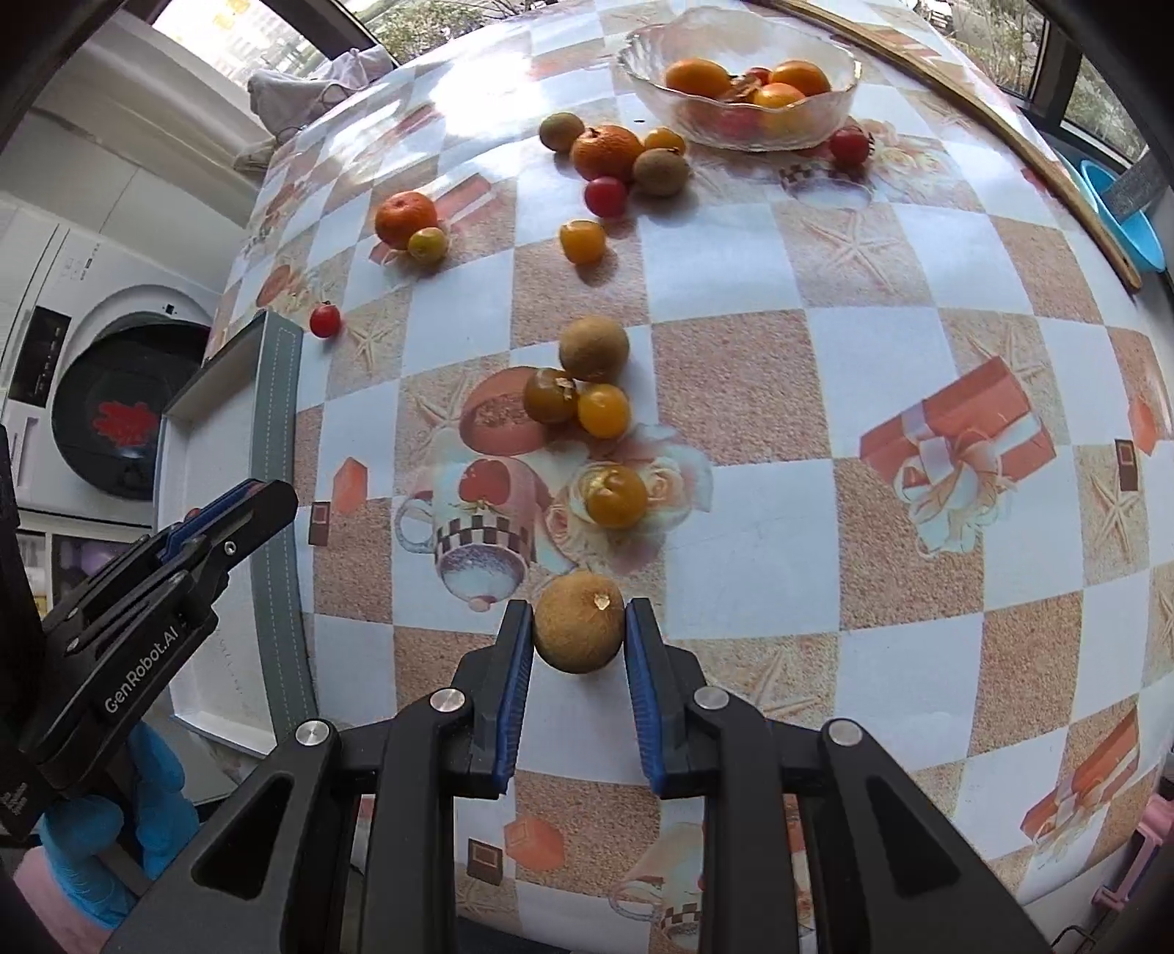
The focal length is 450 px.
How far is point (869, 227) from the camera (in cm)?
14.7
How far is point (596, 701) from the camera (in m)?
0.166
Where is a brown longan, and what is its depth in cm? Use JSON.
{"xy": [579, 623], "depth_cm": 10.6}
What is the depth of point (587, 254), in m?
0.181
